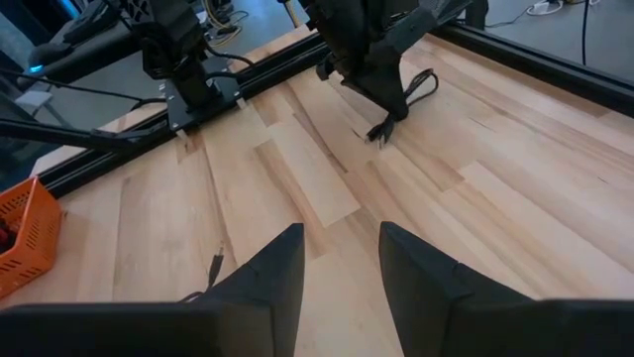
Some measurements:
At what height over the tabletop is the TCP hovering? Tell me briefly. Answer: The tips are 16.1cm up.
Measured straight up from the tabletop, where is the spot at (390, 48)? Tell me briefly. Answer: Its height is 10.8cm.
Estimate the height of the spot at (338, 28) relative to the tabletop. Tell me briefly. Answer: It's 12.0cm up.
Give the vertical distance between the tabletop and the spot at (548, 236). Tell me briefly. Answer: It's 0.0cm up.
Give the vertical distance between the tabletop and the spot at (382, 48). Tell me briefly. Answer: Its height is 10.9cm.
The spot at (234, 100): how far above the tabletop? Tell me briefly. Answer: Its height is 1.7cm.
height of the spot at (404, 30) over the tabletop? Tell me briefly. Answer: It's 11.7cm up.
